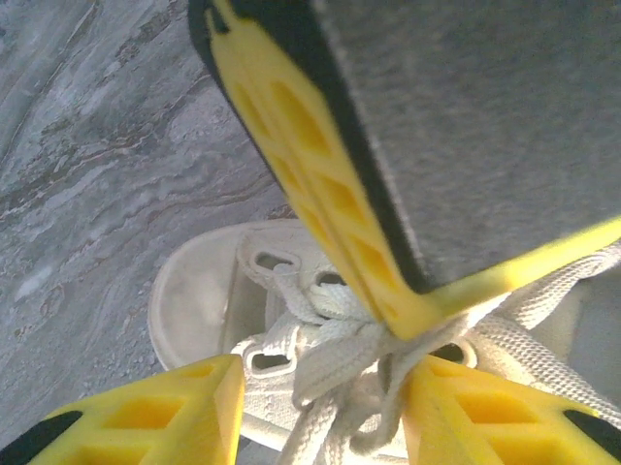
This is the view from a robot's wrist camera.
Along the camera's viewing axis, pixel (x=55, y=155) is 0.30 m out.
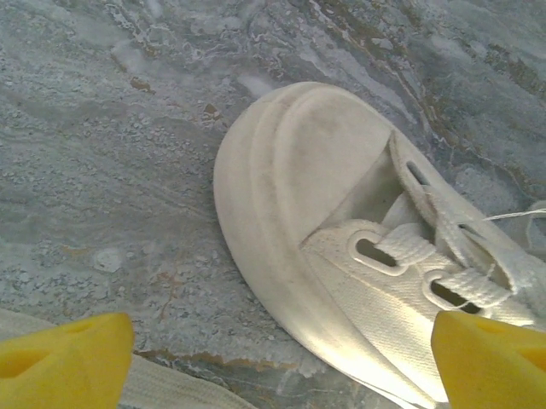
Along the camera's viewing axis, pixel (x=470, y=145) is 0.23 m out.
